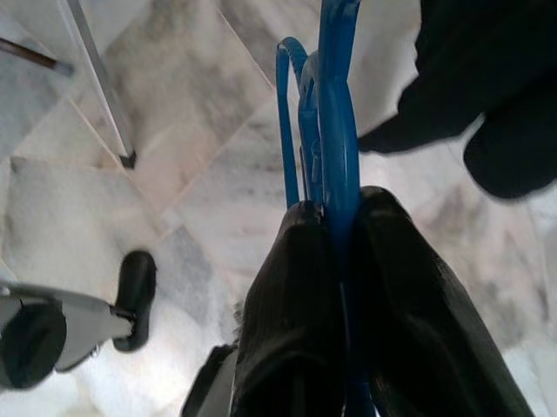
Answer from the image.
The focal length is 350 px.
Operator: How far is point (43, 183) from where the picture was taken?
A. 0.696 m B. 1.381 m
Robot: A
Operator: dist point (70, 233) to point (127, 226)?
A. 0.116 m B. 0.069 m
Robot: A
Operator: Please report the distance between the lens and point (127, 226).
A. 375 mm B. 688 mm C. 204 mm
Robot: B
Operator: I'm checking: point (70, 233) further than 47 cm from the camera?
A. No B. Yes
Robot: B
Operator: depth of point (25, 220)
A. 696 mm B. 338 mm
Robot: A
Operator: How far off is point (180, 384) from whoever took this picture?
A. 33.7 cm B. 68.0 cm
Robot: B
